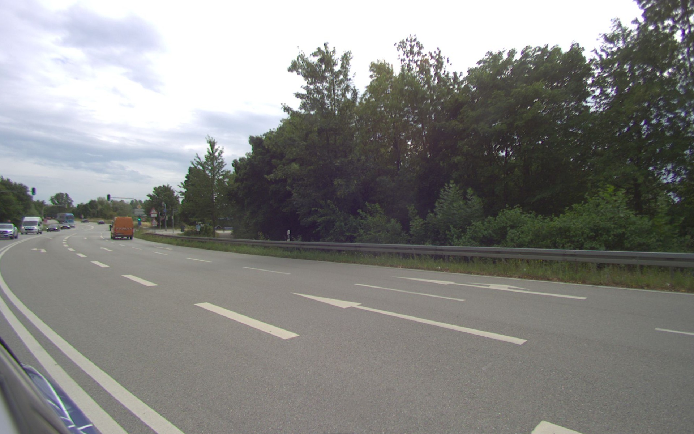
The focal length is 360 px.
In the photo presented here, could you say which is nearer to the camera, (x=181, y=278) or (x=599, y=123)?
(x=181, y=278)

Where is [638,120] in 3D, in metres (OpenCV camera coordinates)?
(11.61, -3.63, 14.11)

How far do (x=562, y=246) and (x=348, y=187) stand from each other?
373 inches

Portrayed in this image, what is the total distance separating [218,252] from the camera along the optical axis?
23.5 metres

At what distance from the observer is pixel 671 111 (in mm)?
15499

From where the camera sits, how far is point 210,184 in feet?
105

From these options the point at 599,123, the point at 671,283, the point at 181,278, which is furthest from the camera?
the point at 599,123

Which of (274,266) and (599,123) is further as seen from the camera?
(599,123)

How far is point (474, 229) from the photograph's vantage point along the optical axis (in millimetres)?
12819

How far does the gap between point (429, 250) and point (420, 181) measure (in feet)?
39.9

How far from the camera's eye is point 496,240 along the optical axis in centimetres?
1301

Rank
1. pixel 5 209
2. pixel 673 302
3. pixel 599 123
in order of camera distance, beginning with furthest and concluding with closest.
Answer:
pixel 5 209 → pixel 599 123 → pixel 673 302

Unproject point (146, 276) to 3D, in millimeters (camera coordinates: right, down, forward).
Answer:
(-5906, 1795, 10899)

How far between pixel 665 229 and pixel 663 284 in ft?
9.50

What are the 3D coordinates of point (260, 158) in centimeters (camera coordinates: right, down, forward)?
(-685, -464, 3038)

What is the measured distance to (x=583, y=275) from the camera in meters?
9.15

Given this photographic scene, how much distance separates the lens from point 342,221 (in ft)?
57.6

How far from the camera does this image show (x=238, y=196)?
32.4 m

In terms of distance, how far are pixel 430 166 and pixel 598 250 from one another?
34.1ft

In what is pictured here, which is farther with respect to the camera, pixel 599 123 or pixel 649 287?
pixel 599 123

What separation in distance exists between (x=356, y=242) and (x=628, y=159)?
38.6 feet

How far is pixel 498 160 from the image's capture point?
20.6 m

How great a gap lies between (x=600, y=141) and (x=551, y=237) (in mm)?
8687
